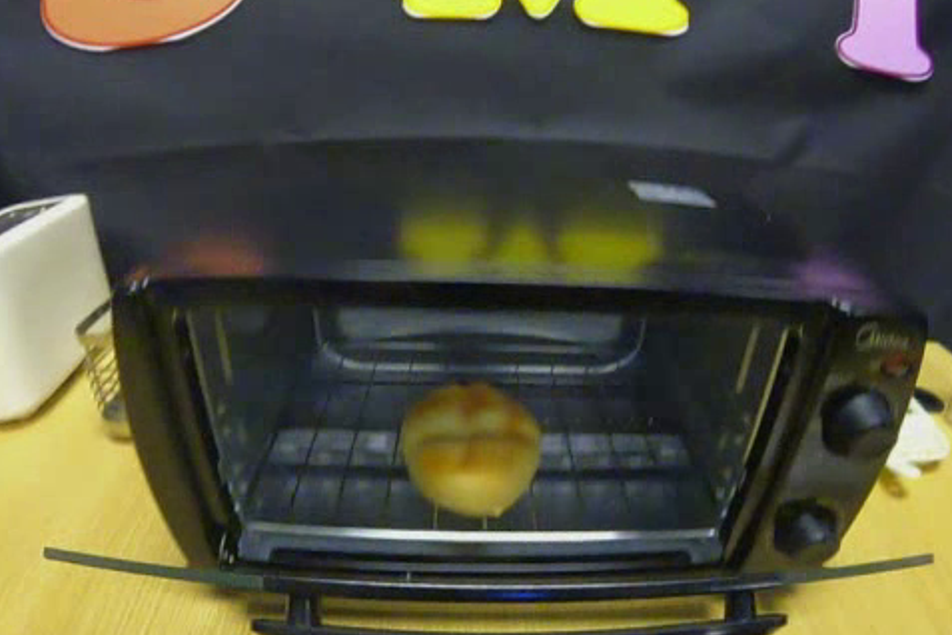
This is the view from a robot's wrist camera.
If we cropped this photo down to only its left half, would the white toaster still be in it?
yes
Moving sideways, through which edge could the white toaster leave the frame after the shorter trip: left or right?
left
